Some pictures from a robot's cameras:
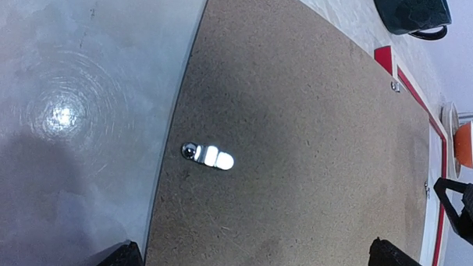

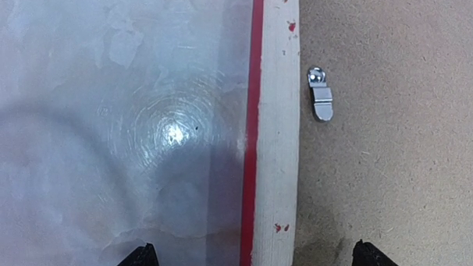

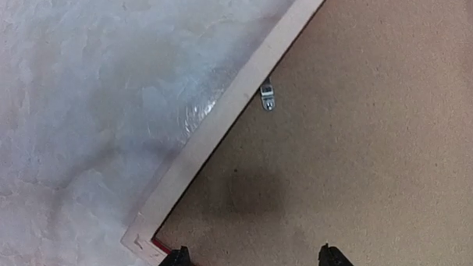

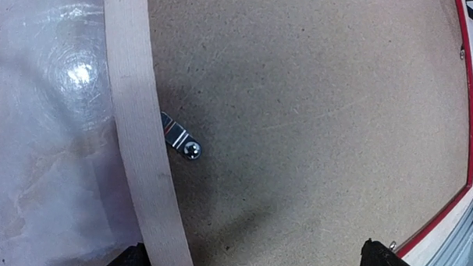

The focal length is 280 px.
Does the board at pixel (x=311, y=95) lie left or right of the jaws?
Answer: The board at pixel (x=311, y=95)? right.
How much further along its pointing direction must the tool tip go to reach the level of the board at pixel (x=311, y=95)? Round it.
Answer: I'd say 0.07 metres.
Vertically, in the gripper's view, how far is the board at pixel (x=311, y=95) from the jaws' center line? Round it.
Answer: 0.04 metres up.
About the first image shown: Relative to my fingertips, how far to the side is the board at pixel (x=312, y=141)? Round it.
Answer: It comes to 0.04 metres right.
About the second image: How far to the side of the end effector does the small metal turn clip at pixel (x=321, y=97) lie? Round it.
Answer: That's 0.03 metres right.
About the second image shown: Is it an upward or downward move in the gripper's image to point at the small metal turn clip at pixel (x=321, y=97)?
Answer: Up, toward the small metal turn clip at pixel (x=321, y=97).
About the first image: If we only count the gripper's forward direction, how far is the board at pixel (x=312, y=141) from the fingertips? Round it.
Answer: Roughly 0.08 metres.
